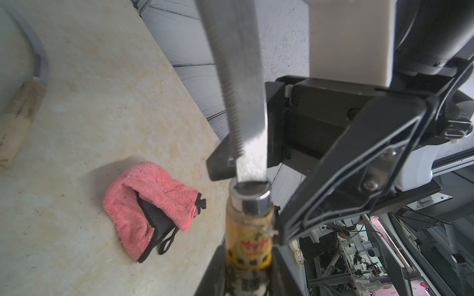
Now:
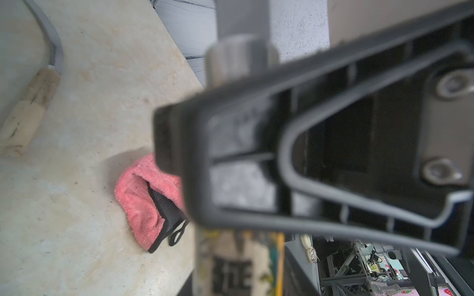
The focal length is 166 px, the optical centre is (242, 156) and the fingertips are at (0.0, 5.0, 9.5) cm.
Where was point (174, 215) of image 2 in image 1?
[163, 224]
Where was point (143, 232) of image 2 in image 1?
[132, 242]
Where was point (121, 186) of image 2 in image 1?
[110, 196]
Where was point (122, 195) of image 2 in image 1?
[111, 206]
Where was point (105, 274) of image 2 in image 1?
[94, 286]
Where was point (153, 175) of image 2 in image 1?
[143, 184]
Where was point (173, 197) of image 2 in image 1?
[163, 206]
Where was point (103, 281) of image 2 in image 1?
[91, 293]
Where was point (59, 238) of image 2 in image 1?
[46, 252]
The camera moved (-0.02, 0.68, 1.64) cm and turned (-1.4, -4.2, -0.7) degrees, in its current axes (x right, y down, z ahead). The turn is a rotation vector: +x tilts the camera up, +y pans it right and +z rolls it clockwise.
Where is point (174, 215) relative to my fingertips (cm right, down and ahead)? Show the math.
Match in image 1: (163, 224)
Lens distortion: small
Corrected for the turn = (163, 224) rotated by (1.4, 4.2, 0.7) degrees = (177, 216)
Parallax in x = 177 - 174 = 3 px, too small to triangulate
Depth ≈ 27.8 cm
Right of the camera ≈ -11.4 cm
Down from the camera ≈ 9.3 cm
From the fingertips = (right, down, depth) - fingertips = (-11.4, 9.3, 27.8) - (0.0, 5.0, 9.5) = (-11.4, 4.3, 18.3) cm
Between the fingers? no
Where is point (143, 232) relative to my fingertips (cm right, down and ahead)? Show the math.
Match in image 1: (132, 242)
Lens distortion: small
Corrected for the turn = (132, 242) rotated by (1.4, 4.2, 0.7) degrees = (149, 232)
Parallax in x = 149 - 143 = 6 px, too small to triangulate
Depth ≈ 24.0 cm
Right of the camera ≈ -14.4 cm
Down from the camera ≈ 10.4 cm
From the fingertips = (right, down, depth) - fingertips = (-14.4, 10.4, 24.0) - (0.0, 5.0, 9.5) = (-14.4, 5.4, 14.5) cm
Between the fingers? no
